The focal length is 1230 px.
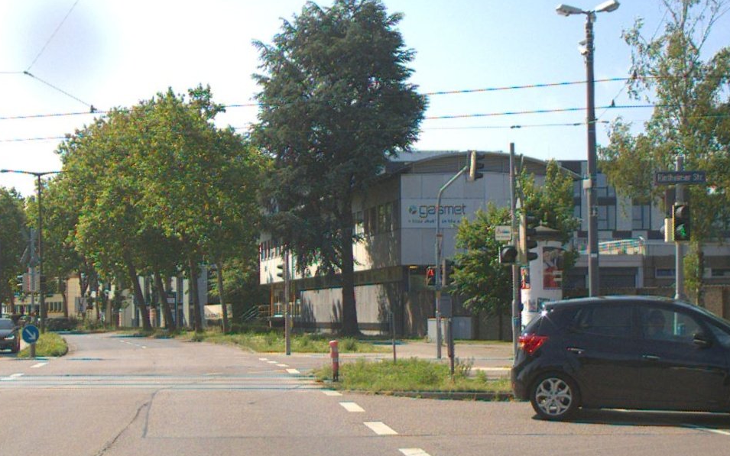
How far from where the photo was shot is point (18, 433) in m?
15.0

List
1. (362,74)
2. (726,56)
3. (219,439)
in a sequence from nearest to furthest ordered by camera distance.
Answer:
1. (219,439)
2. (726,56)
3. (362,74)

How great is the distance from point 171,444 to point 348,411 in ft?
14.7

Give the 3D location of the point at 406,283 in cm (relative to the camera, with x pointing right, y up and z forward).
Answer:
(228, -293, 6856)

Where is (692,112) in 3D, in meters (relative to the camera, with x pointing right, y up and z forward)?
(12.67, 4.23, 49.20)

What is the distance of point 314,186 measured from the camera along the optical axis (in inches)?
2616

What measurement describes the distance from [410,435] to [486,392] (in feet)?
17.3

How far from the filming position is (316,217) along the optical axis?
6526 cm

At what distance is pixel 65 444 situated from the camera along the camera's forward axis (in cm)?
1350

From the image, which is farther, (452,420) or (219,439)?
(452,420)

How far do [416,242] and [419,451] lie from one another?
178ft

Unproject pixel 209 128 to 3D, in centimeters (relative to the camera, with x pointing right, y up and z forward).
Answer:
(-822, 503, 6540)

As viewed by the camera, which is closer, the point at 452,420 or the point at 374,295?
the point at 452,420

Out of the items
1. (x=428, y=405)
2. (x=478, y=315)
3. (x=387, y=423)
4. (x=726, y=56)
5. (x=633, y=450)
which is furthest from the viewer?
(x=478, y=315)

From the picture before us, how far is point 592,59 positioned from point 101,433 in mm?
28658

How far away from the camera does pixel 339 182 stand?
6520cm

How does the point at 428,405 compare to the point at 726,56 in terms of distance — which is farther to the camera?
the point at 726,56

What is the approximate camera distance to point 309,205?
6667 centimetres

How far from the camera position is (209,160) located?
62.2 m

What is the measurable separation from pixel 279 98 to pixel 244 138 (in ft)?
16.4

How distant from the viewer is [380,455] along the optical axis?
12.7 metres

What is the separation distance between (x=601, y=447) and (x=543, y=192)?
4346cm

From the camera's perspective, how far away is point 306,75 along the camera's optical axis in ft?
227
